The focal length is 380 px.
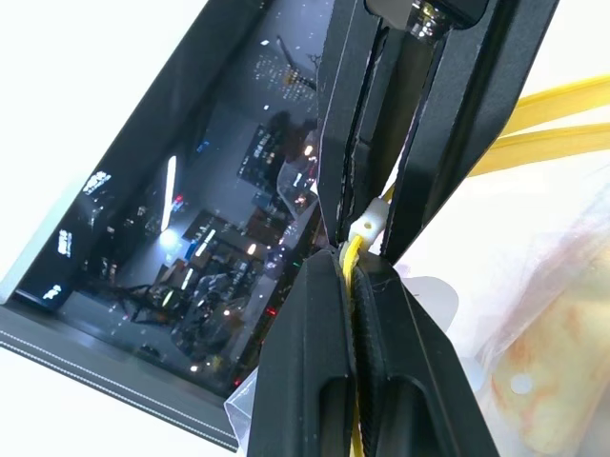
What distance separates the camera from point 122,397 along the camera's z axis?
61.6 centimetres

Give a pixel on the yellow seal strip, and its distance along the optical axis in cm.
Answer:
[562,100], 8.4 cm

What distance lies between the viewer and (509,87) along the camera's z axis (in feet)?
0.218

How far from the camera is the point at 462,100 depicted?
0.068 metres

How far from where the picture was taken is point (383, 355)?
0.060 metres

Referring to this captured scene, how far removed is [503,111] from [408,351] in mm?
47

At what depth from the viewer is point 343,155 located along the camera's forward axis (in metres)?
0.087

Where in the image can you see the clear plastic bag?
(534, 248)

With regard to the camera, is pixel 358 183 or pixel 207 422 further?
pixel 207 422

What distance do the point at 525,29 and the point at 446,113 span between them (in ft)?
0.059

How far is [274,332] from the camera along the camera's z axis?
2.76 inches

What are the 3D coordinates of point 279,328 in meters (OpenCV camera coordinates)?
(-0.005, 0.018, 0.070)

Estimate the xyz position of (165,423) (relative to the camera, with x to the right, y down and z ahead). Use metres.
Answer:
(-0.249, 0.342, 0.660)

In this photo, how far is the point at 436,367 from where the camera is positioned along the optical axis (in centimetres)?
6.1

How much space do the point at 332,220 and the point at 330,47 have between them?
40 millimetres

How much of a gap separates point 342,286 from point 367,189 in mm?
30

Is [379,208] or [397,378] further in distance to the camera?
[379,208]

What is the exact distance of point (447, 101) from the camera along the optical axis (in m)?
0.068
